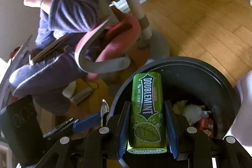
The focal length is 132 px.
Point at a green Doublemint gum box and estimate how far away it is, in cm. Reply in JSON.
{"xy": [147, 109], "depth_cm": 11.4}
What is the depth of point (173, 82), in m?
0.378
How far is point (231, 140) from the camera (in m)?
0.066
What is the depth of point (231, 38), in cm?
74.0
